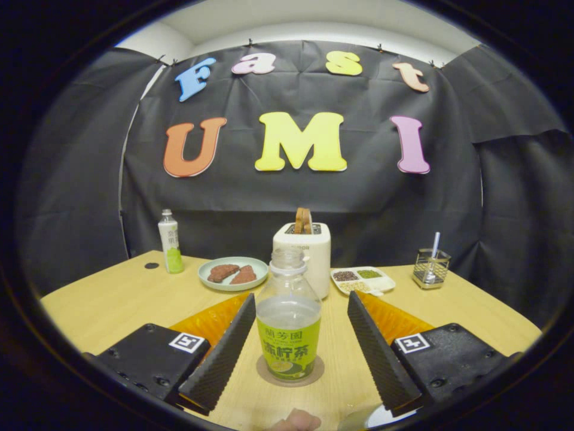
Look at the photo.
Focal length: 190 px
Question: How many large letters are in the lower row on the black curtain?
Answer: three

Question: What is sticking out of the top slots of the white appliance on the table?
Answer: bread

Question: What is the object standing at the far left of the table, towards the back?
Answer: a drink bottle

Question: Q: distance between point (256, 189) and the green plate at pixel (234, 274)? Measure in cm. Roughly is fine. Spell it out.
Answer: thirty-five centimetres

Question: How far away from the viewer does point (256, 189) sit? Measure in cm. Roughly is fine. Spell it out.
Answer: seventy centimetres

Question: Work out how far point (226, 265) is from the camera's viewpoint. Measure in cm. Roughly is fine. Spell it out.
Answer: fifty-six centimetres

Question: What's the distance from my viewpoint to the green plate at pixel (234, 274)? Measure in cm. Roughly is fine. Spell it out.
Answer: fifty-three centimetres

